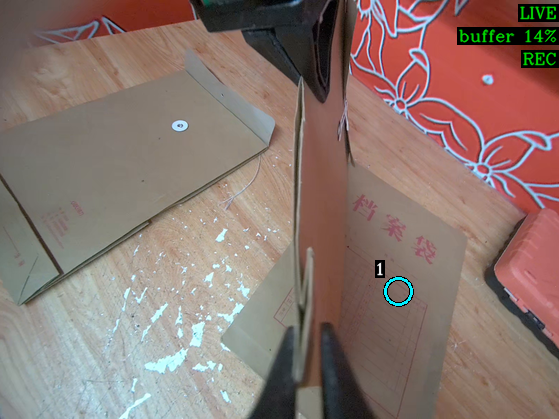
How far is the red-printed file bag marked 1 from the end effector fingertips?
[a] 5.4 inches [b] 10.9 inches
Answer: [b]
